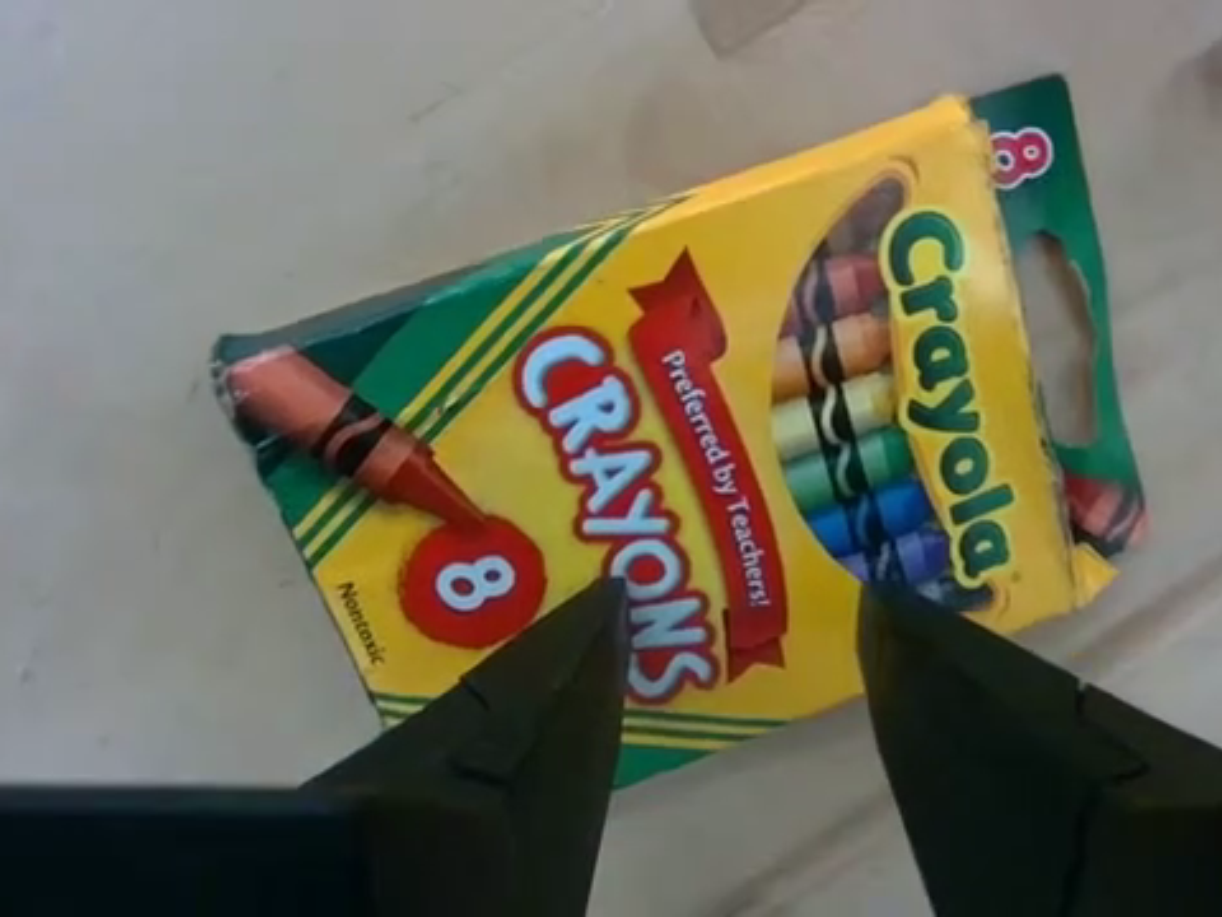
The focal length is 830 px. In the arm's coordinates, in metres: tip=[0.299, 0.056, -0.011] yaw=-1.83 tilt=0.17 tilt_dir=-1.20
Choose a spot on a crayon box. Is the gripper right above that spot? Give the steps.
Crayon box: pixel (691, 436)
Spot straight below the gripper: (747, 609)
Offset right in the image ≈ -0.007 m
Offset up in the image ≈ 0.024 m
Image right, in the arm's axes = (cos(yaw), sin(yaw)) = (cos(-1.83), sin(-1.83)) = (-0.256, -0.967)
Image up, in the arm's axes = (-sin(yaw), cos(yaw)) = (0.967, -0.256)
Move = offset right × image right + offset up × image up = -0.007 × (-0.256, -0.967) + 0.024 × (0.967, -0.256) = (0.025, 0.001) m
New position = tip + move = (0.299, 0.056) + (0.025, 0.001) = (0.324, 0.057) m
Length of the move = √(0.025² + 0.001²) = 0.025 m
Lined up (within 0.02 m)? 0.025 ≥ 0.02, so no
